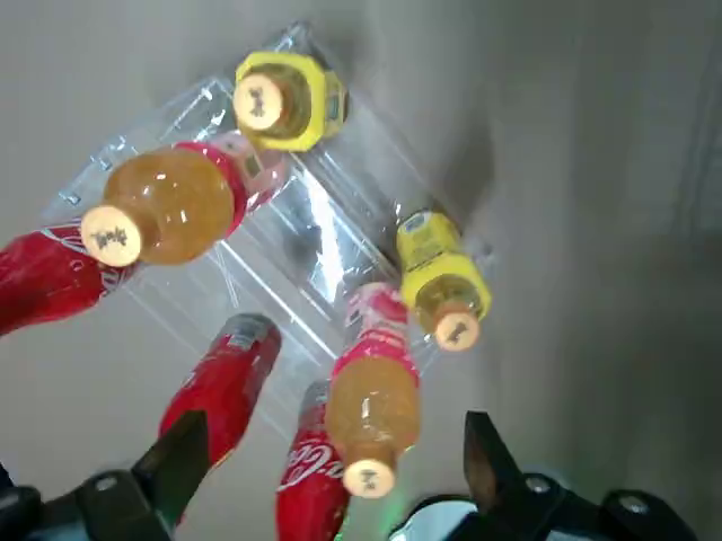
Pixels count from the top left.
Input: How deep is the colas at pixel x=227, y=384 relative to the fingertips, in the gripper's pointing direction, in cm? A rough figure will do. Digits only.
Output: 13
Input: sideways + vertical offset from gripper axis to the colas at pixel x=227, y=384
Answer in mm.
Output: 84 left; 38 down
